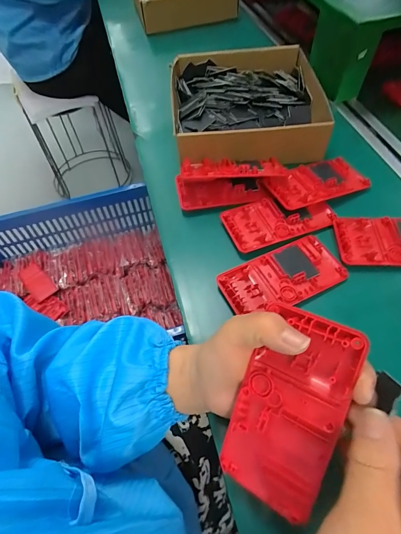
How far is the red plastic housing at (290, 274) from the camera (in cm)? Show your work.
Opposite edges: (227, 304), (333, 256)
True span ≈ 11.4 cm
Span in pixels = √((333 - 227)² + (304 - 256)²) = 116 px
Focal length ≈ 320 px
Depth = focal length · true span / span in pixels = 320 · 11.4 / 116 = 31.4 cm
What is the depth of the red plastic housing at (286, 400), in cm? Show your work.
Opposite edges: (321, 317), (260, 501)
True span ≈ 11.7 cm
Span in pixels = √((321 - 260)² + (501 - 317)²) = 194 px
Depth = focal length · true span / span in pixels = 320 · 11.7 / 194 = 19.3 cm
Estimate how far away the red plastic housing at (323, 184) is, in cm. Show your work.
Opposite edges: (262, 180), (369, 186)
True span ≈ 12.7 cm
Span in pixels = √((369 - 262)² + (186 - 180)²) = 107 px
Depth = focal length · true span / span in pixels = 320 · 12.7 / 107 = 38.0 cm
